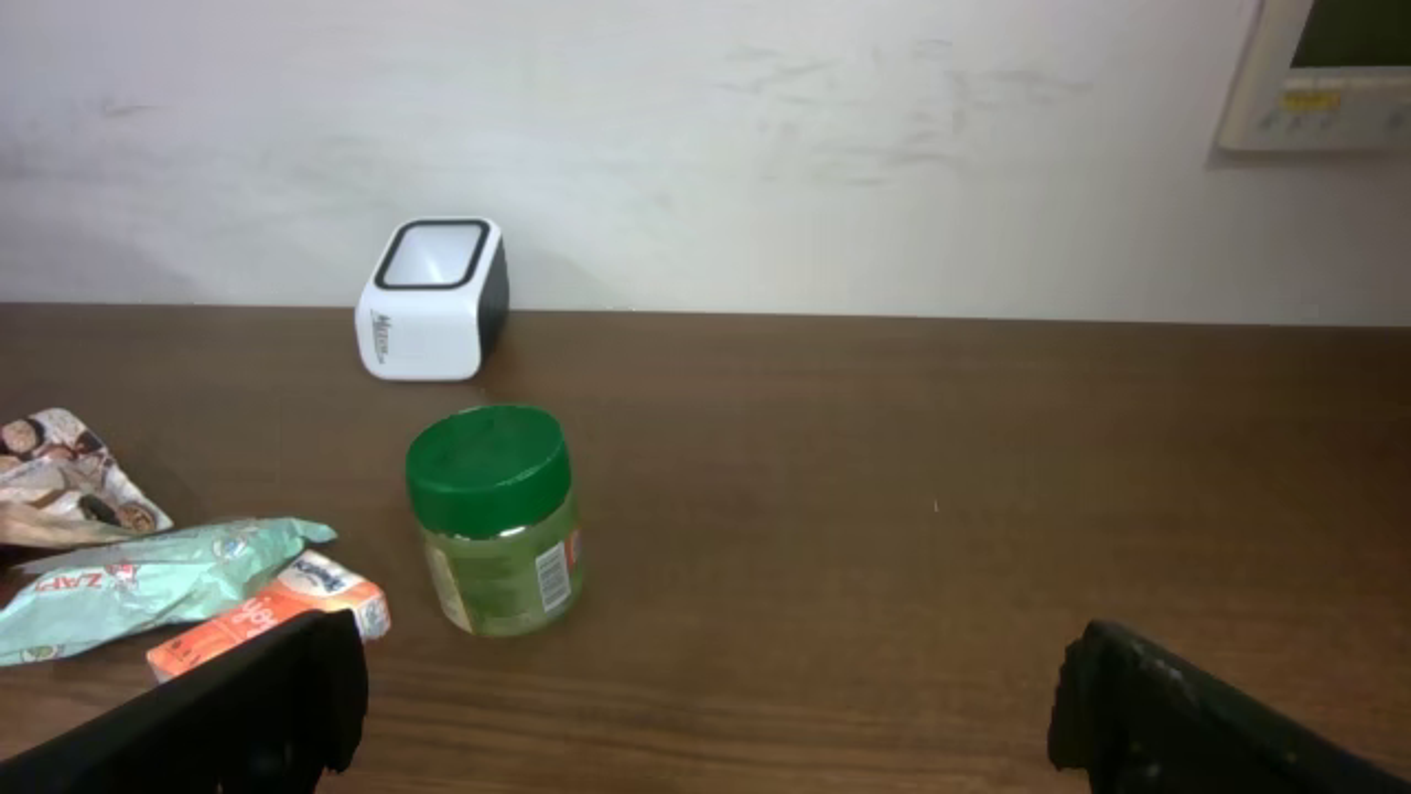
[INFO] the barcode seen at (552, 563) camera distance: 0.30 m
[INFO] the jar seen at (488, 459) span: 0.10 m
[INFO] the jar seen at (488, 459) physical width: 0.06 m
[INFO] measured distance the jar seen at (488, 459) to the barcode seen at (552, 563): 0.05 m
